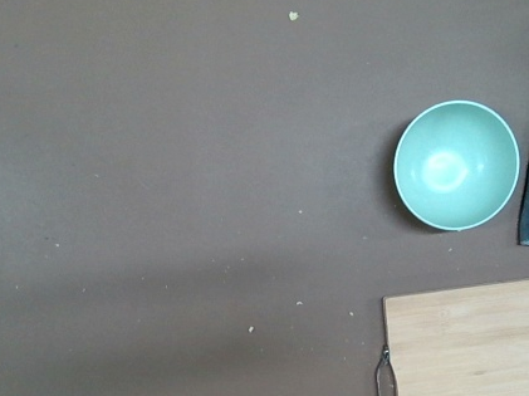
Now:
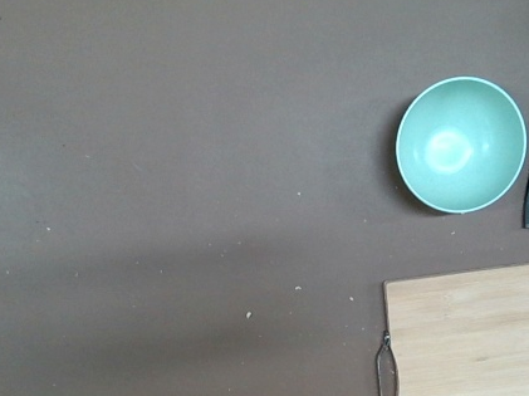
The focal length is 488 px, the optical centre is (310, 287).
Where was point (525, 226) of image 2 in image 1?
[520, 243]
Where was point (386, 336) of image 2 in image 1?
[385, 350]
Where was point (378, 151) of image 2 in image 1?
[377, 171]
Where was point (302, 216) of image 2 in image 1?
[303, 234]
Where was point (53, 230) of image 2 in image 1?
[61, 246]
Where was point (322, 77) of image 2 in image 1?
[323, 100]
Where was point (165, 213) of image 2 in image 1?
[170, 230]
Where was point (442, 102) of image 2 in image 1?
[438, 124]
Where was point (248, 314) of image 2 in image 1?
[250, 329]
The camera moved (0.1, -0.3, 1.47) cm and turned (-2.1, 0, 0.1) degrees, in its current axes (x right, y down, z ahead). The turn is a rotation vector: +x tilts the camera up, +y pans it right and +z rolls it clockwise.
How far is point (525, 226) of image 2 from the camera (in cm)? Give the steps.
In image 1: (520, 243)
Lens distortion: small
Corrected for the turn = (520, 243) rotated by (2.1, 0, -0.1) degrees = (521, 225)
Shift in x = 521 - 525 = -4 px, too small to triangulate
Estimated depth ≈ 55.6 cm
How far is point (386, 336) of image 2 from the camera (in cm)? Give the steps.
In image 1: (385, 350)
Lens distortion: small
Corrected for the turn = (385, 350) rotated by (2.1, 0, -0.1) degrees = (385, 332)
Shift in y = 332 - 336 = -4 px, too small to triangulate
Estimated depth ≈ 57.5 cm
